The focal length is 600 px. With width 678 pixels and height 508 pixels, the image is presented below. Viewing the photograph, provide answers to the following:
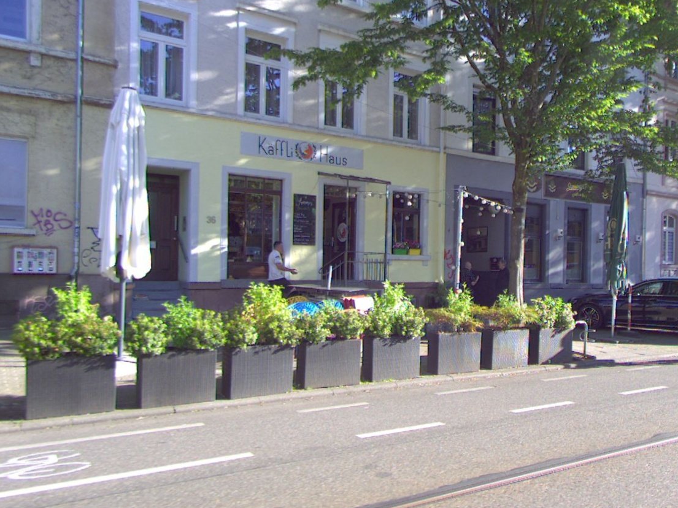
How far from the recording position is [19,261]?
12.2 m

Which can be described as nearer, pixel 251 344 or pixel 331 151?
pixel 251 344

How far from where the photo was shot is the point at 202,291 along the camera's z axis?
14041 mm

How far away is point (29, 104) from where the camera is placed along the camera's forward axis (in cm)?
1243

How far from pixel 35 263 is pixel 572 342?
10.7 metres

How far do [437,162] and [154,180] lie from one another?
755 centimetres

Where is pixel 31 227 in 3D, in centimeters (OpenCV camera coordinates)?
(-588, -48, 1244)

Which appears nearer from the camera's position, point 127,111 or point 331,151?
point 127,111

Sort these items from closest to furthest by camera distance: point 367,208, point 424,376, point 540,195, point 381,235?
point 424,376
point 381,235
point 367,208
point 540,195

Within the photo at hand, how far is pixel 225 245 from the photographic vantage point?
16166 millimetres

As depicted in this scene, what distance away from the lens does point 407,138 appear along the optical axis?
17024 mm

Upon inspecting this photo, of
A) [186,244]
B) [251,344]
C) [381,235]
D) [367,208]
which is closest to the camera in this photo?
[251,344]

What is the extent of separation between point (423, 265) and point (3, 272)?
32.6 ft

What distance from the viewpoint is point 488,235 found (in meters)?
19.1

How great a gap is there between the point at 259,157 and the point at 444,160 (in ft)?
18.5

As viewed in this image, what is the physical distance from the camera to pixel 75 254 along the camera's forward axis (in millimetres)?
12754

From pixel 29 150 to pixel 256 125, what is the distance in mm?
4695

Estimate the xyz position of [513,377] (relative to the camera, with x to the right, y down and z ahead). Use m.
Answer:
(2.55, 1.72, 8.54)

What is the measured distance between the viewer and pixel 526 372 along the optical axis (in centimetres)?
887

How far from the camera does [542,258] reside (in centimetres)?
1927

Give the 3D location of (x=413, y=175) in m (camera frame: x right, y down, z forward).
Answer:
(2.13, -2.12, 16.88)

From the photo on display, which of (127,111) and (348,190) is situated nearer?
(127,111)

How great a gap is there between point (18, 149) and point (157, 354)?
7.43 metres
